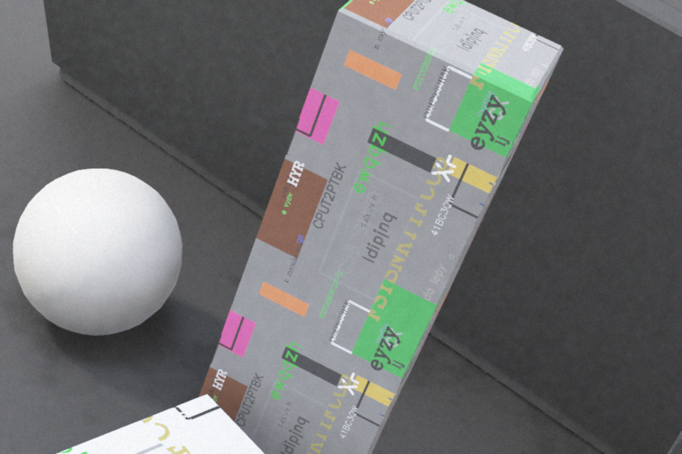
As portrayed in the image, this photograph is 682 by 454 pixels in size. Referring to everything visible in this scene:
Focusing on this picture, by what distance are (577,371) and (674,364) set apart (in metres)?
0.05

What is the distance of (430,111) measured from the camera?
28.9 centimetres

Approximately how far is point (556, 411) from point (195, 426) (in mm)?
205

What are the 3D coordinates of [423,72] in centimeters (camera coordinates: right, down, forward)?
(1.8, -3.4, 28.5)

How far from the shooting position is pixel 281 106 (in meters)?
0.48

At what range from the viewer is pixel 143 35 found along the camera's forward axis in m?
0.51

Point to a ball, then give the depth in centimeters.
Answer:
(97, 252), 41.4 centimeters

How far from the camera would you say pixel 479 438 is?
18.61 inches

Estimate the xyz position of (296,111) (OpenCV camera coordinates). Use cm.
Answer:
(-1.6, -4.3, 47.7)

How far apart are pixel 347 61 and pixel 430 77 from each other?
0.064 feet

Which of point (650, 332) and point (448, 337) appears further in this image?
point (448, 337)

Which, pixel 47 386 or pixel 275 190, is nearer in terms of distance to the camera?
pixel 275 190

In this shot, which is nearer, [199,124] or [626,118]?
[626,118]

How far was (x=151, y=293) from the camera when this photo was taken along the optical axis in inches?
16.81

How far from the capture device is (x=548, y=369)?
0.48m

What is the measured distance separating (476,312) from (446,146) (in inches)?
7.93

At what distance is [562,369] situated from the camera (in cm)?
47.2

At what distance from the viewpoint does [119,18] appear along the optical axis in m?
0.52
